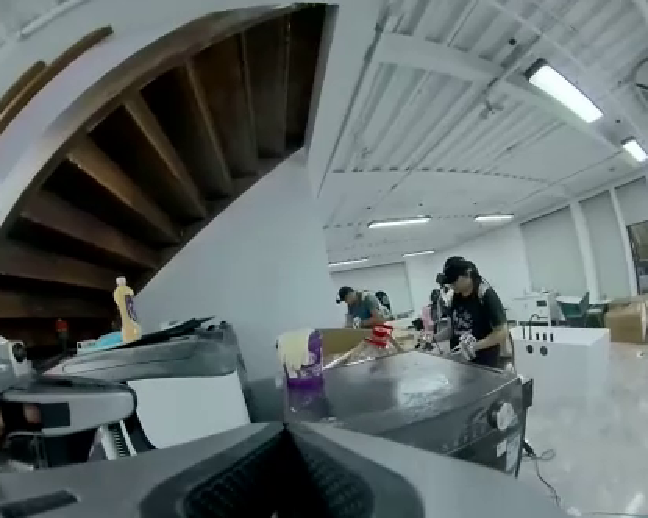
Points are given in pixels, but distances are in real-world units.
The spot at (x=131, y=451) and the spot at (x=364, y=183) are 3.40 m apart.
Seen from the camera, of the spot at (x=189, y=328) and the spot at (x=178, y=183) the further one is the spot at (x=178, y=183).
In camera coordinates, the spot at (x=131, y=451) has a depth of 0.32 m.
The depth of the spot at (x=259, y=273) exceeds that of the spot at (x=369, y=383) by 1.13 m.
The spot at (x=391, y=289) sits 5.39 m from the camera.
